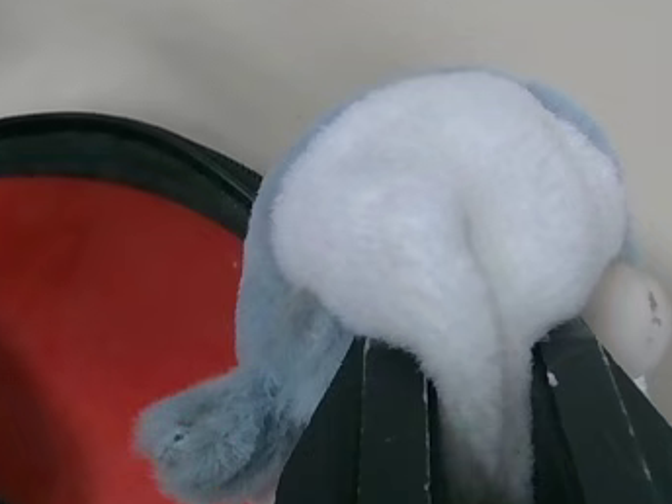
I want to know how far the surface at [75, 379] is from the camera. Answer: Approximately 5.9 in.
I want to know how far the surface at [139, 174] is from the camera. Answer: Approximately 6.9 in.
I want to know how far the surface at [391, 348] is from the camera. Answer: Approximately 3.0 in.
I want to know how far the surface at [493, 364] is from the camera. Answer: Approximately 2.9 in.
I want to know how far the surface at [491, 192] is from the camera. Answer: Approximately 3.2 in.
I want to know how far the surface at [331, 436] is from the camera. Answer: Approximately 2.7 in.
